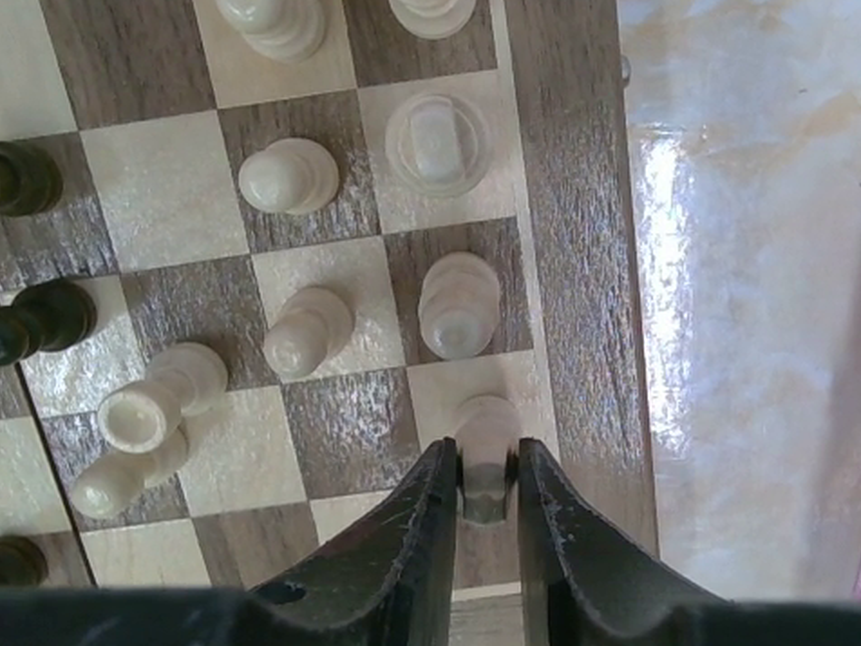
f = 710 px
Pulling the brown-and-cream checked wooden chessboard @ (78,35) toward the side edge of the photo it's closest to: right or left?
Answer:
Left
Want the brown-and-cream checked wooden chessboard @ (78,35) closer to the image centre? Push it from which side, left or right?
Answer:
Left
